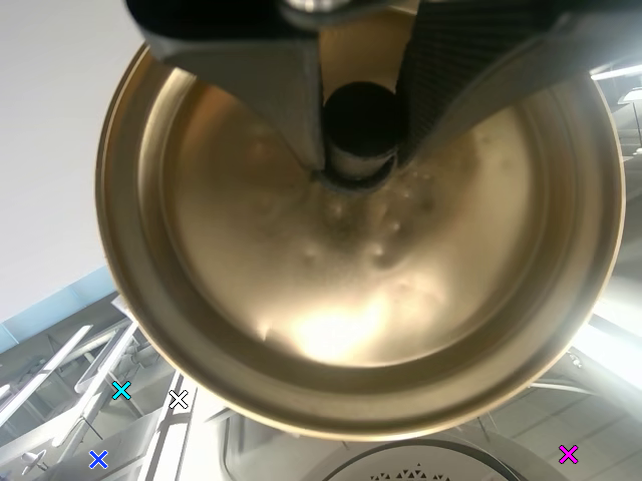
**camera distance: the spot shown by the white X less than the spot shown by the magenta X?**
no

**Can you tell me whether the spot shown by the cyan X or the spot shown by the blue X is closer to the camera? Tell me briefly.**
The spot shown by the blue X is closest.

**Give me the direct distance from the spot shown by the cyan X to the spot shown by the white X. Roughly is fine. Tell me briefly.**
About 5 feet, straight-line.

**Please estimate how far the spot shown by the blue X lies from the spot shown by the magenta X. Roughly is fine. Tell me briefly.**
It comes to 9 feet.

